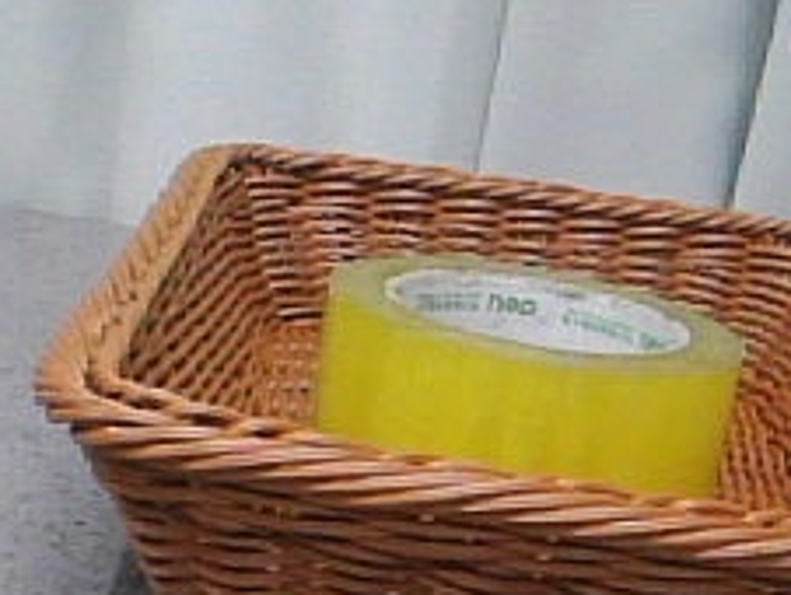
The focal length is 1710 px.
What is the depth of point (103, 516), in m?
0.444
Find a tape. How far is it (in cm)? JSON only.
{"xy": [502, 365], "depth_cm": 40.5}
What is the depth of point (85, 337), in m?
0.348
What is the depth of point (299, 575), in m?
0.324
